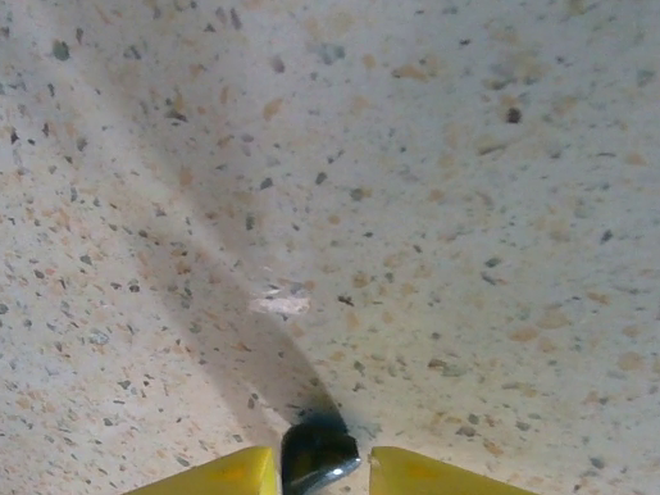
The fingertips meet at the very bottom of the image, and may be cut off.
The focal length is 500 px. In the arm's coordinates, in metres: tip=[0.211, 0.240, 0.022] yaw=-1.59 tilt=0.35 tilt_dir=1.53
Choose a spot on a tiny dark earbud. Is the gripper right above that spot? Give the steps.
Tiny dark earbud: pixel (315, 462)
Where the gripper would land: (334, 443)
Gap right in the picture: about -0.003 m
Gap up in the picture: about -0.003 m
Picture right, in the arm's axes = (cos(yaw), sin(yaw)) = (cos(-1.59), sin(-1.59)) = (-0.019, -1.000)
Picture up, in the arm's axes = (-sin(yaw), cos(yaw)) = (1.000, -0.019)
Move = gap right * picture right + gap up * picture up = -0.003 * (-0.019, -1.000) + (-0.003) * (1.000, -0.019) = (-0.003, 0.003) m
New position = tip + move = (0.211, 0.240) + (-0.003, 0.003) = (0.208, 0.243) m
Distance to move = sqrt((-0.003)^2 + 0.003^2) = 0.004 m
Lined up (within 0.02 m)? 0.004 < 0.02, so yes
